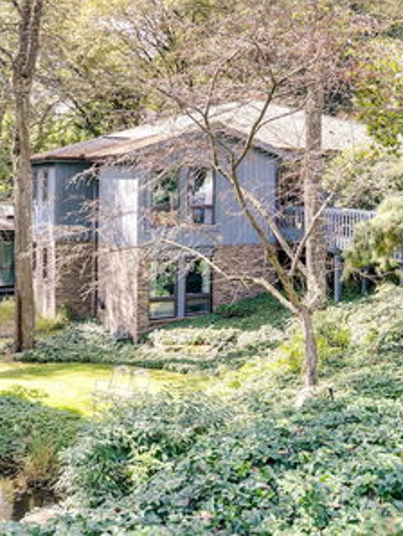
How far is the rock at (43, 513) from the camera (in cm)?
664.8
